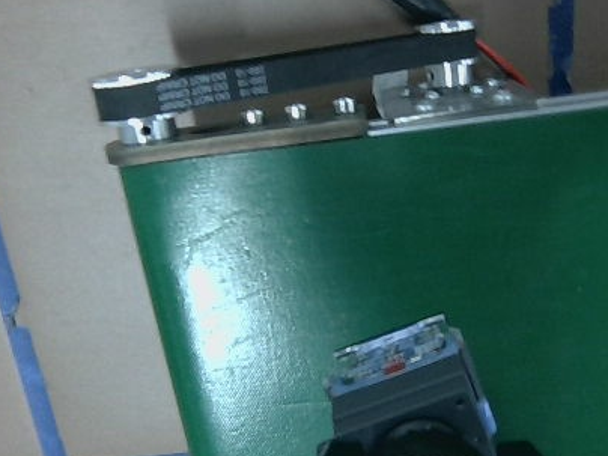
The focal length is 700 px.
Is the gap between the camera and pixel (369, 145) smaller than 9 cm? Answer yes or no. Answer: No.
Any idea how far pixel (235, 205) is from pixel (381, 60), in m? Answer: 0.067 m.
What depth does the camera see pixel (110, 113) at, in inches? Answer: 8.5 in.
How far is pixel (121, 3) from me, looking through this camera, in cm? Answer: 27.2 cm.
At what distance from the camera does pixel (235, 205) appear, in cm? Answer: 22.1 cm.
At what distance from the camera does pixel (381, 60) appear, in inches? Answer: 8.9 in.
